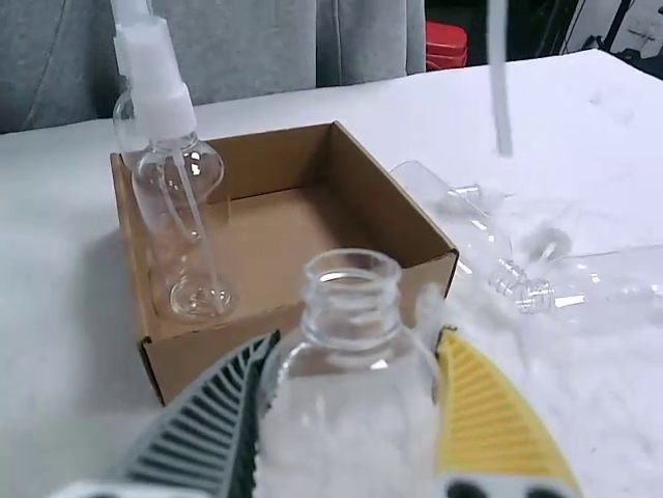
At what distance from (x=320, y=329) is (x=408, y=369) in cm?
2.3

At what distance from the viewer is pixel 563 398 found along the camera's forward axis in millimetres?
248

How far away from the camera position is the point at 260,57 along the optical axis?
50.8 cm

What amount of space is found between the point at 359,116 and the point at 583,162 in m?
0.22

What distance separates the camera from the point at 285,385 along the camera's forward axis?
0.363 ft

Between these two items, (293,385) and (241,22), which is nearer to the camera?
(293,385)

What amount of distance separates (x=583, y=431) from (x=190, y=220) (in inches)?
9.15

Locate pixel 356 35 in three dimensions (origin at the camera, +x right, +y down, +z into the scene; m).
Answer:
(0.028, -0.258, 0.564)

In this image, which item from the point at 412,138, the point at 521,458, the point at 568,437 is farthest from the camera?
the point at 412,138

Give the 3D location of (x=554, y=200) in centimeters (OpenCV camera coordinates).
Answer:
(18.1, -4.1, 38.3)

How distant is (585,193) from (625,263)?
3.47 inches

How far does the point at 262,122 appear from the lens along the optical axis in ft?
1.61

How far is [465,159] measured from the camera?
0.43 meters

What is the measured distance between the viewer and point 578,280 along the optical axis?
309mm

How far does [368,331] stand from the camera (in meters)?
0.11

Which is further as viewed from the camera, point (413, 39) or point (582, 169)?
point (413, 39)

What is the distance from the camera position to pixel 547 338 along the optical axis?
0.898 ft
